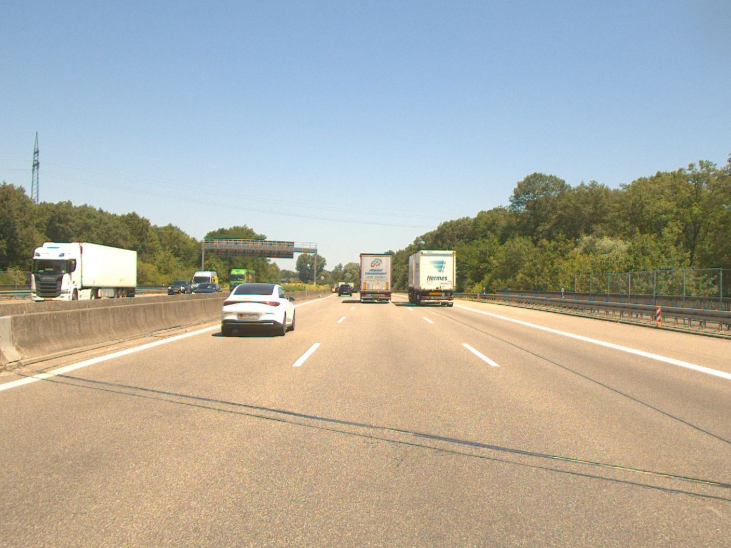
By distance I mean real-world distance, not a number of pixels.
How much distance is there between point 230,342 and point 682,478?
57.7 ft

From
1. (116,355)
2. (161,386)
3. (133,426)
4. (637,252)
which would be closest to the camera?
(133,426)

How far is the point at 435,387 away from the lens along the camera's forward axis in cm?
1310

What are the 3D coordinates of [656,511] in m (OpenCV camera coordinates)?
(2.04, 1.59, 5.81)

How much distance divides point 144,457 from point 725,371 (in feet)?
38.4

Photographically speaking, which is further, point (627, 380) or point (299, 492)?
point (627, 380)

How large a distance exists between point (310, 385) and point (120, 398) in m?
2.94

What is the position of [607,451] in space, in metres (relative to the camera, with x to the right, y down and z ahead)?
(2.32, 1.62, 7.96)

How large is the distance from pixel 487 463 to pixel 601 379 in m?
7.10

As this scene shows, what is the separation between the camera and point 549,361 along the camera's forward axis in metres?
17.7

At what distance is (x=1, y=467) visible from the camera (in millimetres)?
7362

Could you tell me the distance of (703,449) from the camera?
804 cm

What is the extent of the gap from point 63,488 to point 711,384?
10535 millimetres

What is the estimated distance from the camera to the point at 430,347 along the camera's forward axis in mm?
21496

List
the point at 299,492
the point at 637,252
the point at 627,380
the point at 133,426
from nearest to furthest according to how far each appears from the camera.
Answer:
the point at 299,492
the point at 133,426
the point at 627,380
the point at 637,252

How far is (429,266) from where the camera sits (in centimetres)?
5827

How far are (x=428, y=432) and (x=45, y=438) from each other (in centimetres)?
398

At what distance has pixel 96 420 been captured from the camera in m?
9.88

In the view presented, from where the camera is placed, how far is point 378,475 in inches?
276

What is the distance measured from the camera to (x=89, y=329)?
19225mm

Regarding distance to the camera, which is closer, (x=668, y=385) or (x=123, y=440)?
(x=123, y=440)

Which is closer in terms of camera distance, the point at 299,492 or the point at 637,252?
the point at 299,492

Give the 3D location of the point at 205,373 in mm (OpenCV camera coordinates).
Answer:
(-2882, 1714, 15217)
